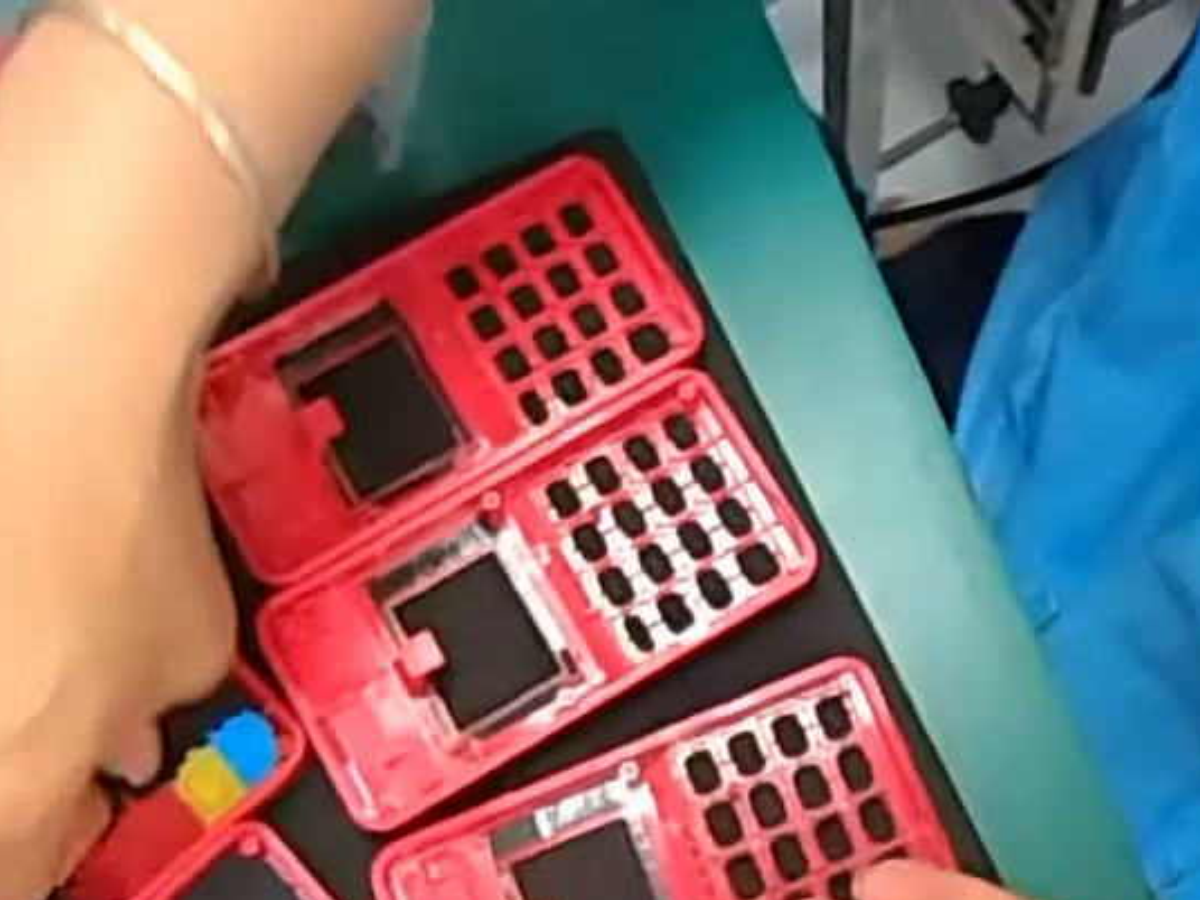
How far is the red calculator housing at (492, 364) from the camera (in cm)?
40.9
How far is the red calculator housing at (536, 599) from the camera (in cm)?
39.2
